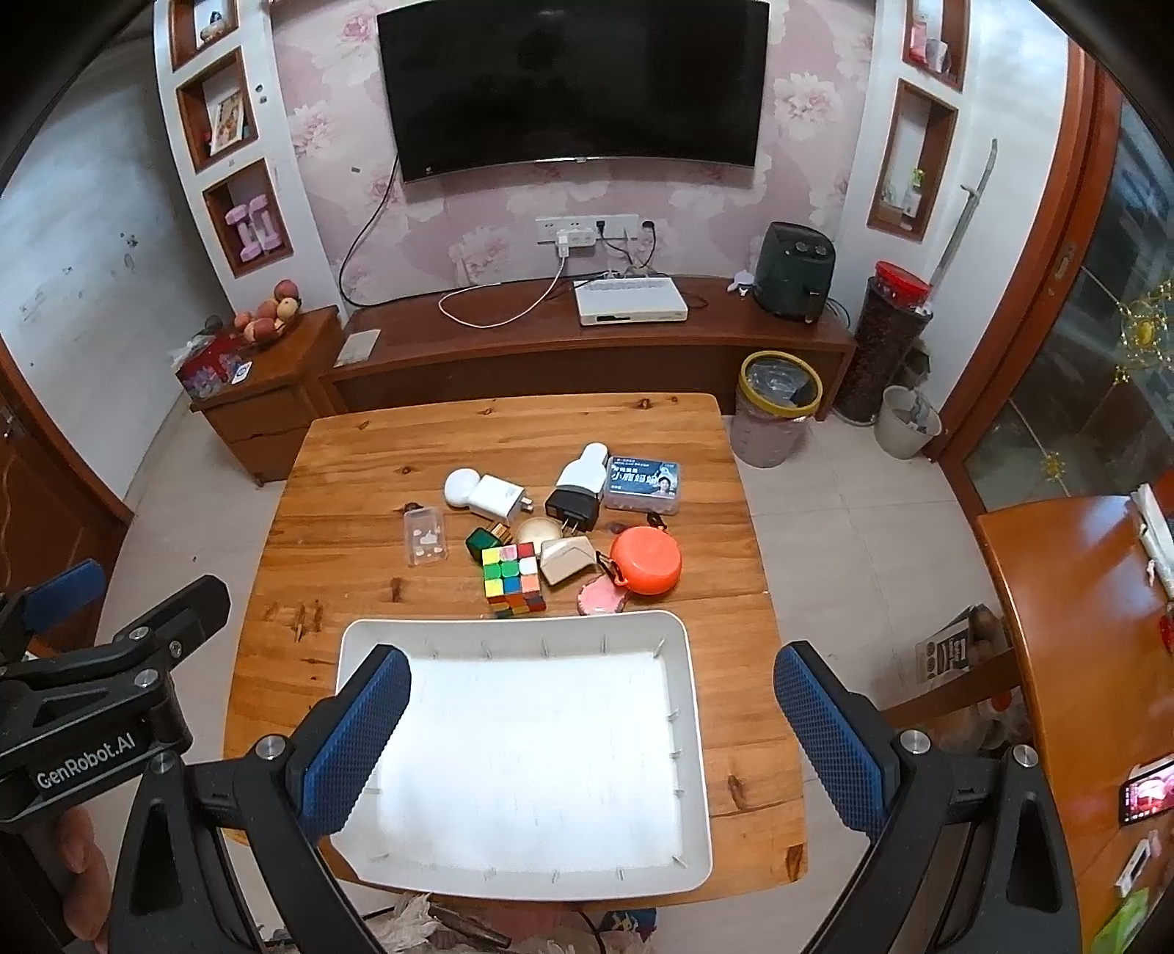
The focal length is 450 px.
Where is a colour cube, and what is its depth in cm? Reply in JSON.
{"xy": [512, 578], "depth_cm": 43.1}
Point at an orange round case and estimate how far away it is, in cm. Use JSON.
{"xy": [646, 560], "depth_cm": 45.2}
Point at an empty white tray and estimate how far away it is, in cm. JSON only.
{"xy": [514, 632], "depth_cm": 39.2}
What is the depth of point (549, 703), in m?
0.413
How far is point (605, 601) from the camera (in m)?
0.458
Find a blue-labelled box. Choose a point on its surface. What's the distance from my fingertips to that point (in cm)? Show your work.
Where the fingertips would meet: at (598, 643), depth ≈ 12.9 cm
Blue-labelled box: at (643, 483), depth ≈ 51.8 cm
Forward = object depth - fingertip depth = 51.8 - 12.9 = 38.9 cm
Right of the fingertips ≈ 5.5 cm
Down from the fingertips ≈ -7.7 cm
Straight-line distance = √(forward² + right² + down²) = √(38.9² + 5.5² + (-7.7)²) = 40.0 cm
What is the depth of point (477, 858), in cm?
32.3
